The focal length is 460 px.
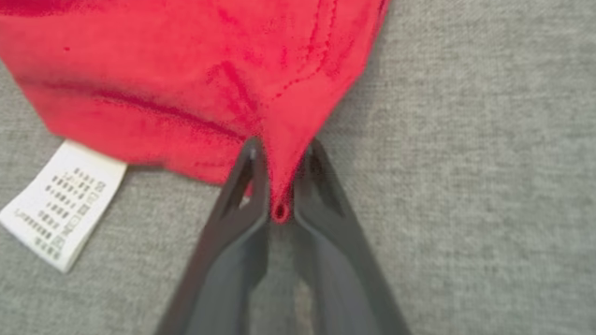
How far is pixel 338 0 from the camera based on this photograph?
111 millimetres

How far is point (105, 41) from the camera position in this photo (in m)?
0.117

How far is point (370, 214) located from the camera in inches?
3.74

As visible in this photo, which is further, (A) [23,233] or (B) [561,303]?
(A) [23,233]

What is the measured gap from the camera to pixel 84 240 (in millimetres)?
110

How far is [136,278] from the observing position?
0.339ft

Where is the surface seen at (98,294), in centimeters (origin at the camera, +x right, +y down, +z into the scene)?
(-4.5, 2.8, 10.5)

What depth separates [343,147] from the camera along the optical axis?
10.1 centimetres

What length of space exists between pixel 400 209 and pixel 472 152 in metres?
0.018

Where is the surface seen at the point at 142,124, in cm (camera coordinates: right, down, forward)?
(-3.9, -1.1, 11.4)

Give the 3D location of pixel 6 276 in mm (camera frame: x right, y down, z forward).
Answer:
(-72, 27, 113)

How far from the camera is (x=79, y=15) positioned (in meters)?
0.123

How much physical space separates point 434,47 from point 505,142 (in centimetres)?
2.7

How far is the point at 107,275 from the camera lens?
10.6 centimetres

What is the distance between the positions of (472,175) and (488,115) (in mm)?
13

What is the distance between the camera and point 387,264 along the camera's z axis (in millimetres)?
91

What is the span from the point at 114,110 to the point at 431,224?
0.266 ft

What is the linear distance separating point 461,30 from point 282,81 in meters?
0.043

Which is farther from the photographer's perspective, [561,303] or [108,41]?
[108,41]

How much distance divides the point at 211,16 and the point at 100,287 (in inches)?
2.88

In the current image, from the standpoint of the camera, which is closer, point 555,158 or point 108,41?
point 555,158
